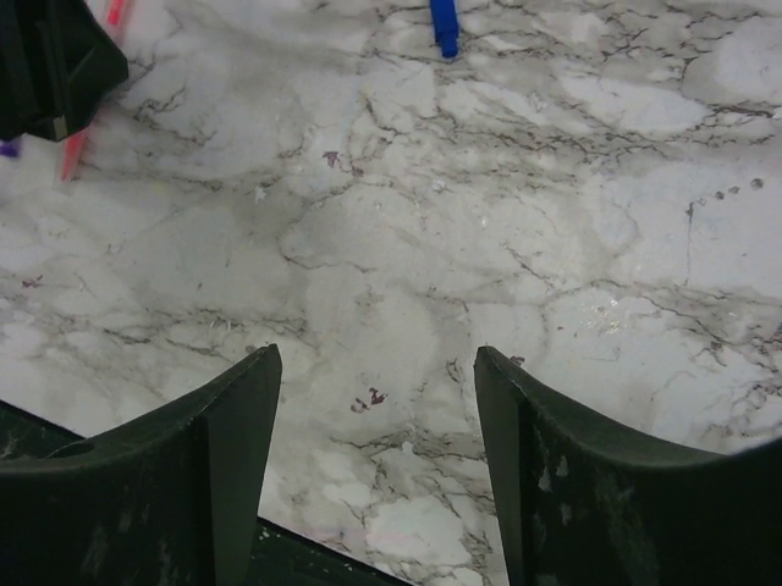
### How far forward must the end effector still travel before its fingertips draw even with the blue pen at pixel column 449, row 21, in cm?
19.0 centimetres

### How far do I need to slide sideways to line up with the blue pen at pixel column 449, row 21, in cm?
Right: 3.5 centimetres

